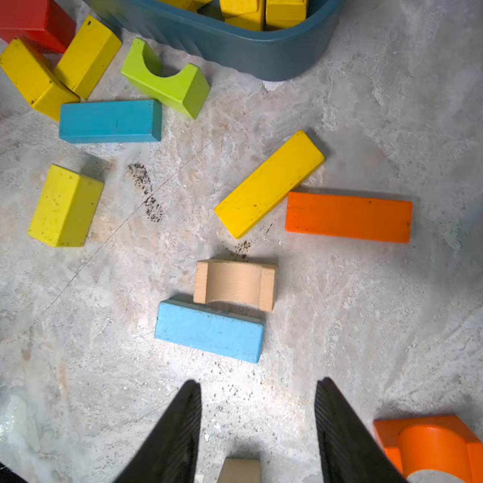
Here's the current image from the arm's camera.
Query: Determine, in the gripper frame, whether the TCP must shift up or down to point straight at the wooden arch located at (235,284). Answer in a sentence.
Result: In the gripper frame, pointing straight at the wooden arch located at (235,284) requires the gripper to move down.
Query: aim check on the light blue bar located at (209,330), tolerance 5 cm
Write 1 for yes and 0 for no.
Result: 0
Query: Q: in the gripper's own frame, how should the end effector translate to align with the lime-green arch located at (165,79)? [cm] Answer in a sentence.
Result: Go 6.7 cm to the left and 9.7 cm up.
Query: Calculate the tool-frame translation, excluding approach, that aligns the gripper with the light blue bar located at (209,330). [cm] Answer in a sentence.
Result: Aligning the claw with the light blue bar located at (209,330) in the gripper's own frame takes 3.2 cm to the left and 6.8 cm down.
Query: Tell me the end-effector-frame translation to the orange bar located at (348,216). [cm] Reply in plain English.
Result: Approximately 7.3 cm to the right, 1.2 cm up and 12.6 cm forward.
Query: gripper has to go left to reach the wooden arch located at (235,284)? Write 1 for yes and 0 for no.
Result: 1
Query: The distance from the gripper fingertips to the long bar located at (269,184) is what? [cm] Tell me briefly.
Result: Roughly 14.9 cm.
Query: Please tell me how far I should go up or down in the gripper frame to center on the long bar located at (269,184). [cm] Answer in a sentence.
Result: The TCP, moving up or down in the gripper's frame to center on the long bar located at (269,184), needs to go 2.9 cm up.
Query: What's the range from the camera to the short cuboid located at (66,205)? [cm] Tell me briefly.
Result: Roughly 22.0 cm.
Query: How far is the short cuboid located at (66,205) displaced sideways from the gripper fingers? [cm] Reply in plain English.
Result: Roughly 15.0 cm to the left for the short cuboid located at (66,205).
